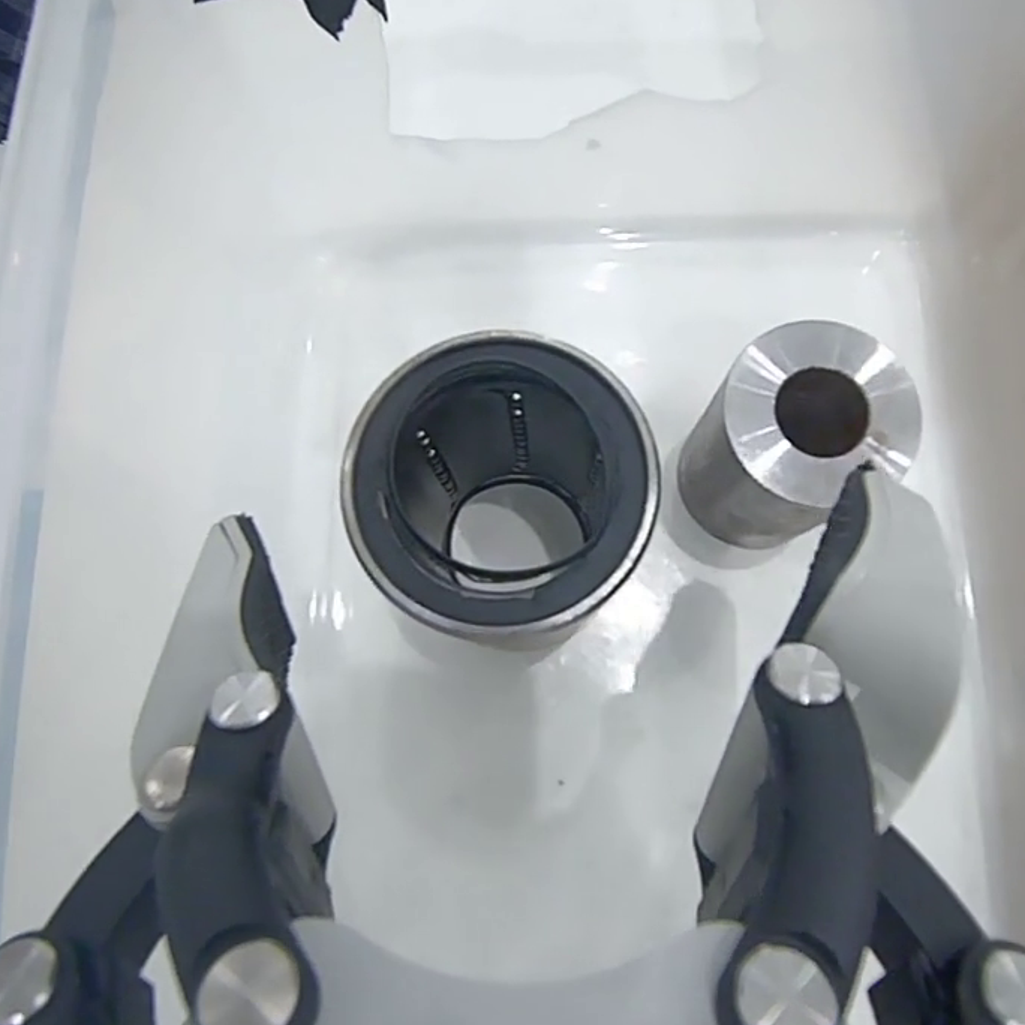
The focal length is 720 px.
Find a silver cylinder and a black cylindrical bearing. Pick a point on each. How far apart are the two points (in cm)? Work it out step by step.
Silver cylinder: at (817, 400), depth ~ 13.8 cm
Black cylindrical bearing: at (510, 417), depth ~ 13.5 cm
Gap across the image ~ 6.0 cm
Depth gap = 13.8 - 13.5 = 0.3 cm
Total distance = sqrt(gap across the image**2 + depth gap**2) = sqrt(6.0**2 + 0.3**2) = 6.0 cm
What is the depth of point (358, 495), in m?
0.115
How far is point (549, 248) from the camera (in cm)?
20.0
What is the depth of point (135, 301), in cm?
13.3
